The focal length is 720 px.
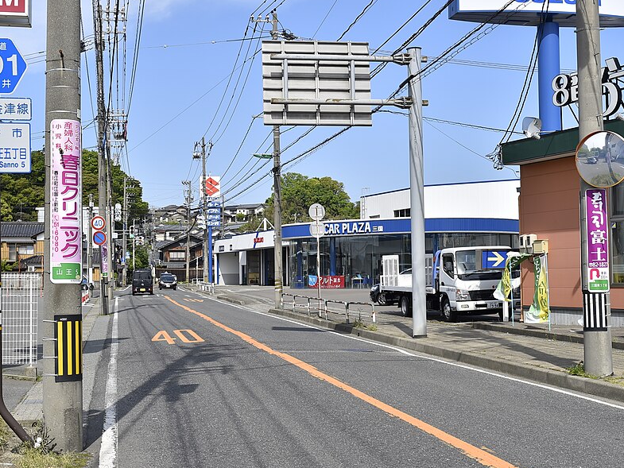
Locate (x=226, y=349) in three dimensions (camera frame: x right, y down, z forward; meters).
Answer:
(-1.70, 2.28, 14.14)

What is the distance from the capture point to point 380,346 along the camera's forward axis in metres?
15.3

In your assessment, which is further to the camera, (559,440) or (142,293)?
(142,293)

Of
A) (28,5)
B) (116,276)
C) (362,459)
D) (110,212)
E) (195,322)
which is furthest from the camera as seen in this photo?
(116,276)

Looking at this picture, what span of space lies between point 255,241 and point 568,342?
48580 millimetres

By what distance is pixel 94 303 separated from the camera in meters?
34.7

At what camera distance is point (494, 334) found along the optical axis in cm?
1658

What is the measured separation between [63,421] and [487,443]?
3759 millimetres

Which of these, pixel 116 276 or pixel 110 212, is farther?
pixel 116 276

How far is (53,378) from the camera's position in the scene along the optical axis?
20.3 ft

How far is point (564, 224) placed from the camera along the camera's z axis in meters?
17.5

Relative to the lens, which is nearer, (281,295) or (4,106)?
(4,106)

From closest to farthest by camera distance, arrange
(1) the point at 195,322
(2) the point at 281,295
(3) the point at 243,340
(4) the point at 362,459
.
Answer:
(4) the point at 362,459, (3) the point at 243,340, (1) the point at 195,322, (2) the point at 281,295

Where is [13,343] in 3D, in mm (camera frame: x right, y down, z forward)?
(-4778, 1754, 11278)

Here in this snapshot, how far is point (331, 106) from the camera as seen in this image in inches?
635

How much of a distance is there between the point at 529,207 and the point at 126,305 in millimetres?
21627

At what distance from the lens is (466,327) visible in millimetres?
18603

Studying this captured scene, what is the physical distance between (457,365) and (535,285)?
562 cm

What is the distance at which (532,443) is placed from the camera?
646cm

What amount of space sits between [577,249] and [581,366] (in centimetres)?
762

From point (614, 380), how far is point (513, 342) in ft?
17.9

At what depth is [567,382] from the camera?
31.7ft

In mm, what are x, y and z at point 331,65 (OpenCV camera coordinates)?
(434, -3723, 15967)
